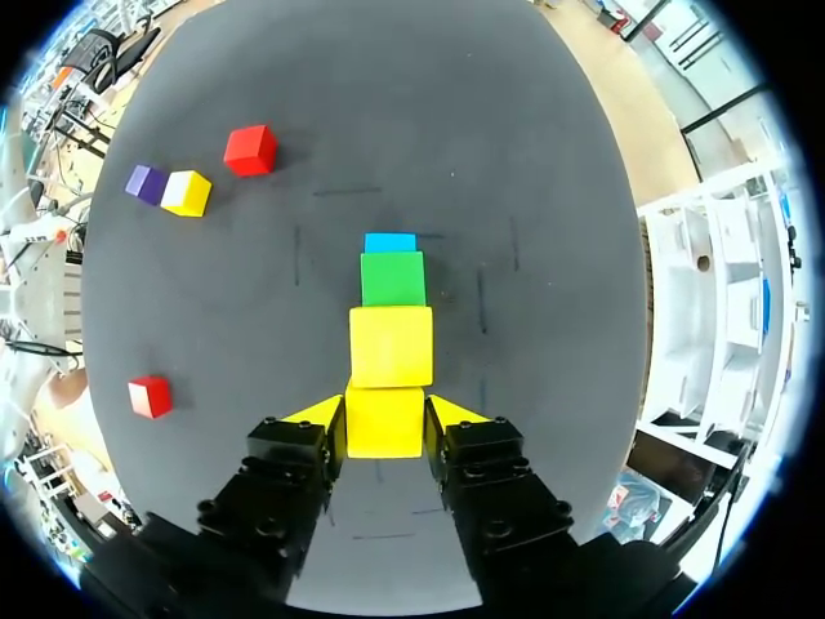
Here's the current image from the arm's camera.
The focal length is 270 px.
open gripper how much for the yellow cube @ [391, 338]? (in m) My estimate is 0.03m.
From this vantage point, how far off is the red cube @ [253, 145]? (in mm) The camera is 154mm from the red cube @ [253, 145].
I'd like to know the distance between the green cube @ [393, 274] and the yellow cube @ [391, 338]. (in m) Roughly 0.04m.
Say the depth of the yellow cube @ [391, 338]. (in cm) Close to 10cm.
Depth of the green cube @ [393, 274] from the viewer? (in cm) I'd say 13cm.
